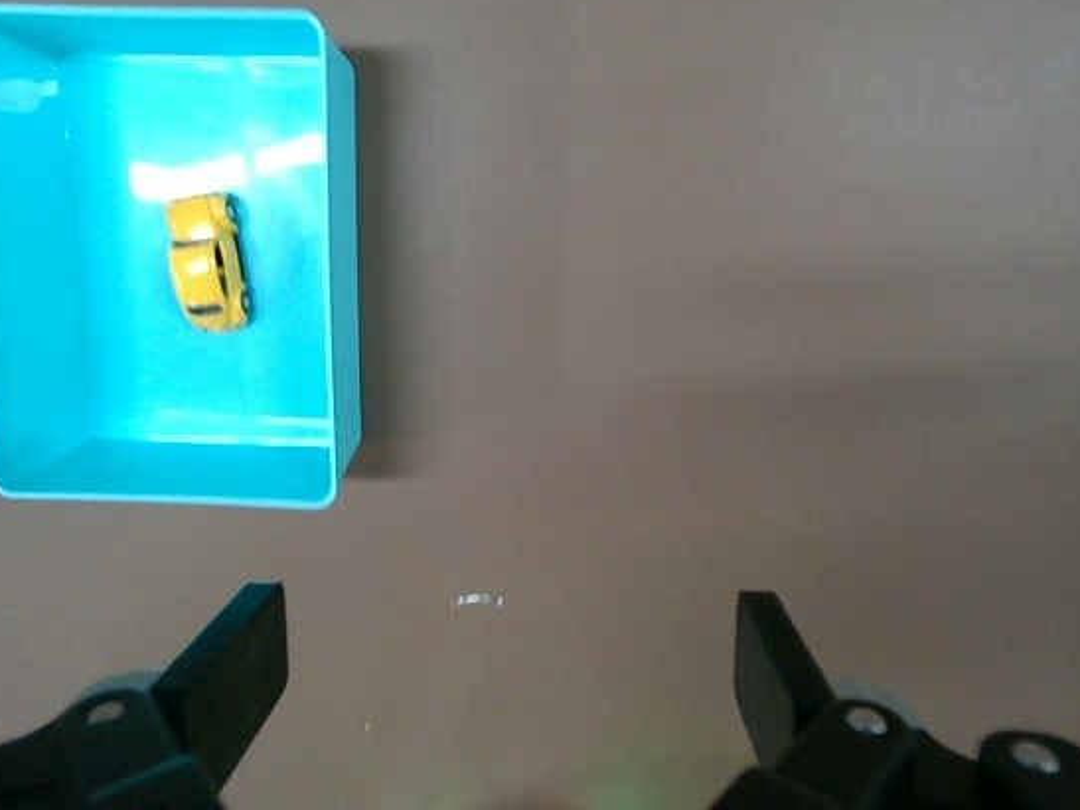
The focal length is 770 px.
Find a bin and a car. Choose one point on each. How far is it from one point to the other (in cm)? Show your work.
Bin: pixel (344, 255), depth ≈ 54.3 cm
Car: pixel (210, 259), depth ≈ 55.9 cm
Gap in the image plane ≈ 10.4 cm
Depth gap = 55.9 - 54.3 = 1.6 cm
Distance = √(gap in the image plane² + depth gap²) = √(10.4² + 1.6²) = 10.5 cm
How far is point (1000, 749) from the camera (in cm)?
9.8
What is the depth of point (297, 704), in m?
0.662
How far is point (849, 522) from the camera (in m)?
0.629
